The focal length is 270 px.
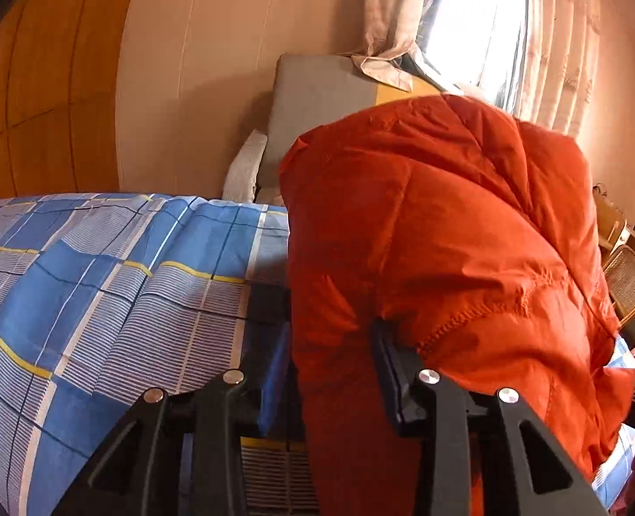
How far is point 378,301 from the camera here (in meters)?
0.115

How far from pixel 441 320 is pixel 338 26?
1358 mm

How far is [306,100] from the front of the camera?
87.0 centimetres

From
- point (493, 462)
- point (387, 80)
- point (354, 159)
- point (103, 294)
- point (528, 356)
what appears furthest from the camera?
point (387, 80)

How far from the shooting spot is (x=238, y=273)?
28.5 cm

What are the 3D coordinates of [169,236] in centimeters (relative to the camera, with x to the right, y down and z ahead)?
(-18.5, -2.7, 30.4)

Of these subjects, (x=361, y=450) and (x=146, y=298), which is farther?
(x=146, y=298)

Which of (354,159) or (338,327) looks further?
(354,159)

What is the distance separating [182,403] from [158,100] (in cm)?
151.9

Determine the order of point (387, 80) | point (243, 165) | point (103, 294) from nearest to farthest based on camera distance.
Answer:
point (103, 294), point (243, 165), point (387, 80)

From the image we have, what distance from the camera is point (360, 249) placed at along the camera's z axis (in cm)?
12.8

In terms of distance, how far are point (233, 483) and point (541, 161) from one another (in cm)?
21.2

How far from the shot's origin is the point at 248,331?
22.8 centimetres

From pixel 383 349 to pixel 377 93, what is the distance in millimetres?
1044

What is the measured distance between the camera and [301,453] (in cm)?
15.7

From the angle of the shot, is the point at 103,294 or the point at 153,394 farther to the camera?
the point at 103,294

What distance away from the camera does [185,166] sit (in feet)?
4.217

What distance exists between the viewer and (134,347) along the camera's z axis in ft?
0.590

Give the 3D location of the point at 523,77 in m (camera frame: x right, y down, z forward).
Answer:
(1.012, -0.905, 0.824)

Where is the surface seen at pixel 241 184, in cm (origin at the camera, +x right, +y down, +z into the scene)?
(-16.4, -15.8, 55.4)

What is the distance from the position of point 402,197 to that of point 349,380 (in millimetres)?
89

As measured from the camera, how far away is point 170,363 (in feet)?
0.593
